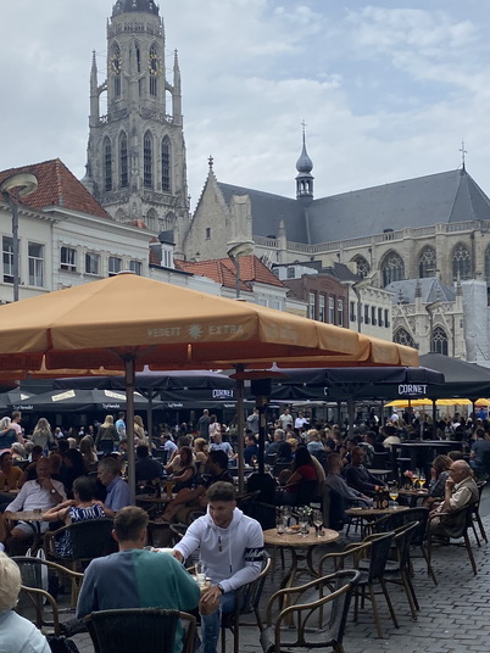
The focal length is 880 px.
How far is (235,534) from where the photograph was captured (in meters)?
6.24

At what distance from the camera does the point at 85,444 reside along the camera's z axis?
12673 mm

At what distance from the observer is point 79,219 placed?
4262cm

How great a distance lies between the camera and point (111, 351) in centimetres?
902

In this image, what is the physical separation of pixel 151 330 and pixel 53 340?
0.86m

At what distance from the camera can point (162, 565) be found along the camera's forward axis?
197 inches

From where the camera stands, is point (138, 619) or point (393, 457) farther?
point (393, 457)

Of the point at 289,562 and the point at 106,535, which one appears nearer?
the point at 106,535

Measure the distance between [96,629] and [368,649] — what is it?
115 inches

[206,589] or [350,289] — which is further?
[350,289]

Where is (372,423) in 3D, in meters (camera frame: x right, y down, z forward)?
(3.98, 3.05, 27.77)

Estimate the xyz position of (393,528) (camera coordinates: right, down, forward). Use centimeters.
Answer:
(138, 188, 823)

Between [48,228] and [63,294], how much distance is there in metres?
34.2

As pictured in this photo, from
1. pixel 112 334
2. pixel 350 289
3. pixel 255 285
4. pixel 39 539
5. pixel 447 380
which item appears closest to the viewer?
pixel 112 334

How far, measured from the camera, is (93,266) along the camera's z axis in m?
43.8

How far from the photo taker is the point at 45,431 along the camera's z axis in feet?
75.5

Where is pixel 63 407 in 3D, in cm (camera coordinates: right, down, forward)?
(-453, 203, 2181)

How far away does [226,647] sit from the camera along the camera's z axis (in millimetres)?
6877

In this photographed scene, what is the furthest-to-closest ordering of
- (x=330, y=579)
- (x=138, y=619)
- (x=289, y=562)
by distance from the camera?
(x=289, y=562), (x=330, y=579), (x=138, y=619)

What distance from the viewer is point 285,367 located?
13510 mm

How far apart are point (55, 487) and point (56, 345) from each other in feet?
10.1

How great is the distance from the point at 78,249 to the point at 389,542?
37.4 meters

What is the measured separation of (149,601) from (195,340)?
97.0 inches
